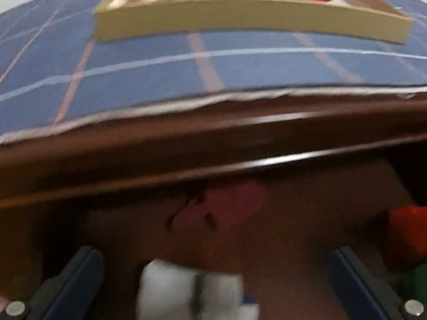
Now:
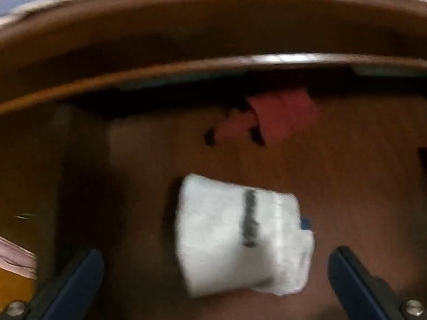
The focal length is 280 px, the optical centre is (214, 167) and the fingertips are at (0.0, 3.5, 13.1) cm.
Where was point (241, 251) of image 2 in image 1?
out of view
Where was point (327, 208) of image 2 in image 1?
[274, 284]
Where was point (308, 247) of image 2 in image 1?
[252, 319]
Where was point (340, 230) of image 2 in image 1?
[285, 302]
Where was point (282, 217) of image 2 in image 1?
[227, 296]
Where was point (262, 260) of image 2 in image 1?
out of view
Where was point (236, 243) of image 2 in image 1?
[187, 318]
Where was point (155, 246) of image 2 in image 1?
out of view
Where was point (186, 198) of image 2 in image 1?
[146, 282]
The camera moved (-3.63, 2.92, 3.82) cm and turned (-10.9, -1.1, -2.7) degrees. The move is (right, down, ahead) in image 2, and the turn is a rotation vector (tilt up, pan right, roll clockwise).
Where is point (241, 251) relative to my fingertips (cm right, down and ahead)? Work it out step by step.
In image 1: out of view, so can't triangulate
Depth by eye ≈ 17.3 cm
Right of the camera ≈ 1.7 cm
Down from the camera ≈ 5.4 cm
From the fingertips = (right, down, depth) - fingertips = (1.7, 5.4, 17.3) - (0.0, 3.5, 13.1) = (1.7, 1.9, 4.2) cm
Would the fingertips close on that exact spot? no
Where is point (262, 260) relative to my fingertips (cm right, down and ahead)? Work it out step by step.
In image 1: out of view, so can't triangulate
Depth by eye ≈ 17.0 cm
Right of the camera ≈ 3.0 cm
Down from the camera ≈ 6.0 cm
From the fingertips = (right, down, depth) - fingertips = (3.0, 6.0, 17.0) - (0.0, 3.5, 13.1) = (3.0, 2.5, 3.9) cm
Would the fingertips close on that exact spot? no
